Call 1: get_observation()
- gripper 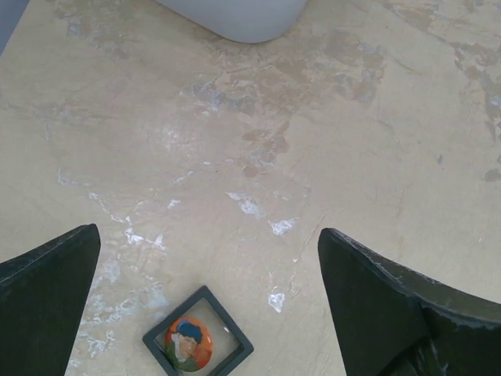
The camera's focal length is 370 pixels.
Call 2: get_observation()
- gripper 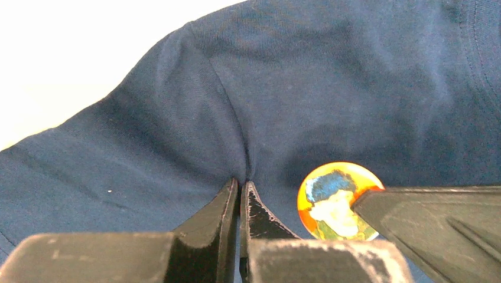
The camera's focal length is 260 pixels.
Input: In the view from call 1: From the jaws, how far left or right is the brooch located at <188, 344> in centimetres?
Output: 2.5 to the left
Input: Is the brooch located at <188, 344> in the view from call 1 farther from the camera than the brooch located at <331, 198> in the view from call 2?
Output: Yes
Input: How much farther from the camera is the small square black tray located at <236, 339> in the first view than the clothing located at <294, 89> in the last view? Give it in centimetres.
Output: 20.3
